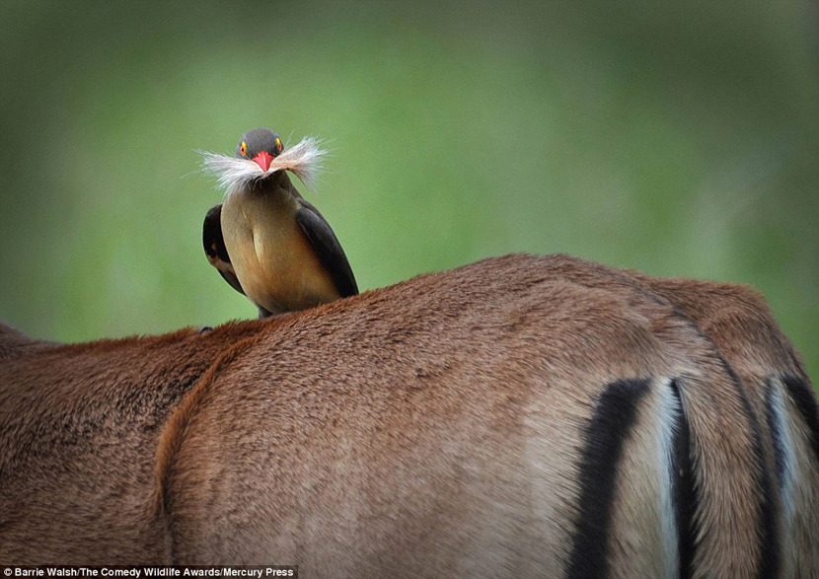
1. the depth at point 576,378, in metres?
Approximately 0.551 metres
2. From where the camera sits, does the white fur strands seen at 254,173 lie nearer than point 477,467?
No
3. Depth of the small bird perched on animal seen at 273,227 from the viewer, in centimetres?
Approximately 72.6 centimetres
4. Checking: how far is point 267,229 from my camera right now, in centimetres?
Approximately 72.5 centimetres
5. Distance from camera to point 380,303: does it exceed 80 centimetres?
No
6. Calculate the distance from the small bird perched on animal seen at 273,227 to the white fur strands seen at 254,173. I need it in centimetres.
Approximately 4.0 centimetres
